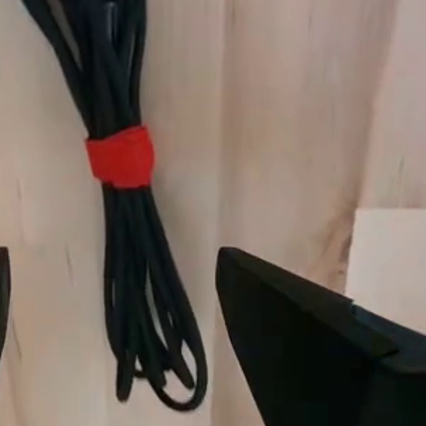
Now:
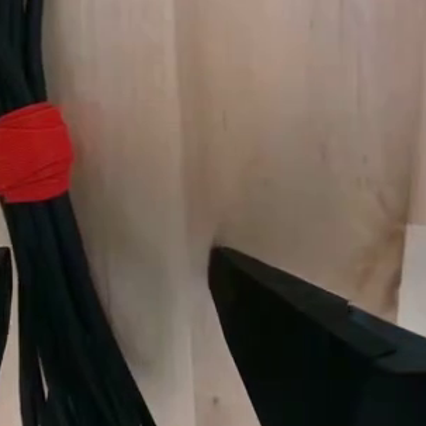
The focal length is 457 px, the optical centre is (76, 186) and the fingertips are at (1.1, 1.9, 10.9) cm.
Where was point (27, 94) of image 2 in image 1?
[131, 115]
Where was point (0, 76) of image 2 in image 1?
[118, 105]
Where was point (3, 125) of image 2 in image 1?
[116, 139]
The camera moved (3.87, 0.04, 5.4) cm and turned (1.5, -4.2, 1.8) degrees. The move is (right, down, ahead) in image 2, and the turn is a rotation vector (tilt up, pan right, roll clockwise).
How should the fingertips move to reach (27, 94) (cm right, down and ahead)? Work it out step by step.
Match in image 1: (131, 115)
Lens distortion: small
With the camera's turn undone = (131, 115) rotated by (-1.5, 4.2, -1.8) degrees = (163, 124)
Parallax in x = 163 - 27 = 136 px
Pixels from centre = 163 - 76 = 87 px
Depth = (focal length · move right - pixels from centre · move ahead) / parallax = (457 · 3.87 - 87 · 5.4) / 136 = (1768.59 - 469.8) / 136 = 1298.79 / 136 = 9.5 cm
Right of the camera = (x - centre x) · depth / focal length = (27 - 76) · 9.5 / 457 = -1.0 cm
Down from the camera = (y - centre y) · depth / focal length = (94 - 186) · 9.5 / 457 = -1.9 cm
From the fingertips = (right, down, depth) - fingertips = (-1.0, -1.9, 9.5) - (1.1, 1.9, 10.9) = (-2.1, -3.8, -1.4) cm
Between the fingers? no
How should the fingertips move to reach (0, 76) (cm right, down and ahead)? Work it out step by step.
Match in image 1: (118, 105)
Lens distortion: small
With the camera's turn undone = (118, 105) rotated by (-1.5, 4.2, -1.8) degrees = (149, 115)
Parallax in x = 149 - 0 = 149 px
Pixels from centre = 149 - 76 = 73 px
Depth = (focal length · move right - pixels from centre · move ahead) / parallax = (457 · 3.87 - 73 · 5.4) / 149 = (1768.59 - 394.2) / 149 = 1374.39 / 149 = 9.2 cm
Right of the camera = (x - centre x) · depth / focal length = (0 - 76) · 9.2 / 457 = -1.5 cm
Down from the camera = (y - centre y) · depth / focal length = (76 - 186) · 9.2 / 457 = -2.2 cm
From the fingertips = (right, down, depth) - fingertips = (-1.5, -2.2, 9.2) - (1.1, 1.9, 10.9) = (-2.6, -4.1, -1.7) cm
Between the fingers? no
